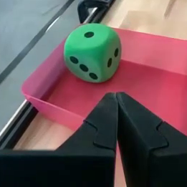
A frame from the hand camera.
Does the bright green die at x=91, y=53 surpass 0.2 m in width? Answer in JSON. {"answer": false}
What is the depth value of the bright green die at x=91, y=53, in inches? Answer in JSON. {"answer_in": 14.6}
